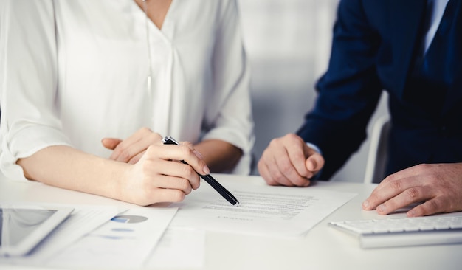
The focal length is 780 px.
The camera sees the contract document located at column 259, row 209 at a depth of 4 feet.
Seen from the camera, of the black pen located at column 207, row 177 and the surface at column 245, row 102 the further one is the surface at column 245, row 102.
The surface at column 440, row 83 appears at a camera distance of 5 feet.
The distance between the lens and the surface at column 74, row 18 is 5 feet.
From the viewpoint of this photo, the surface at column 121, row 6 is 5 feet away.
